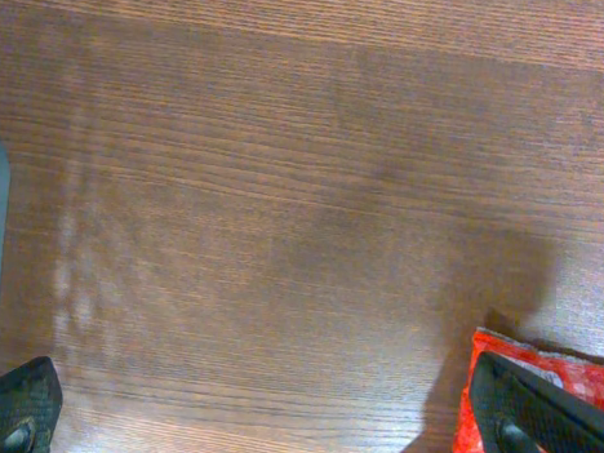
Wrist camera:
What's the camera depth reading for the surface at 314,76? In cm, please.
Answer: 26.7
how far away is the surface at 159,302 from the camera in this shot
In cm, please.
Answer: 28.9
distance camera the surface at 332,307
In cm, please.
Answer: 29.1
